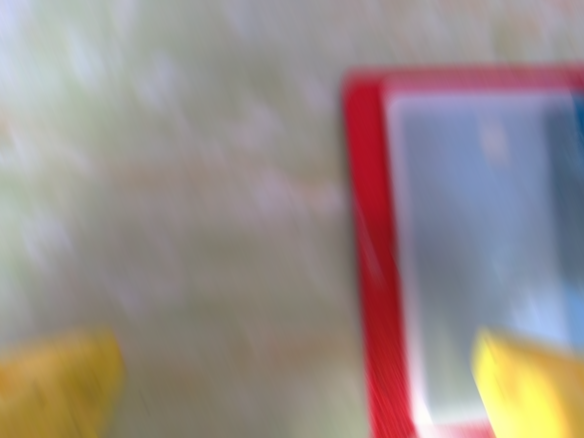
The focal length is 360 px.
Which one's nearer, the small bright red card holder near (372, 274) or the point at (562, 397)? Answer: the point at (562, 397)
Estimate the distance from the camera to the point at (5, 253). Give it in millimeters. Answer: approx. 94 millimetres
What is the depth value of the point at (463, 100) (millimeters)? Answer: approx. 107 millimetres
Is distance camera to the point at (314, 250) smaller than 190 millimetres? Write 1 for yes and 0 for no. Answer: 1
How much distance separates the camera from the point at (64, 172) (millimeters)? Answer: approx. 98 millimetres
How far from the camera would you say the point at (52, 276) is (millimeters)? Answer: approx. 95 millimetres
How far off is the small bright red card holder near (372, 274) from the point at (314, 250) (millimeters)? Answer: approx. 18 millimetres
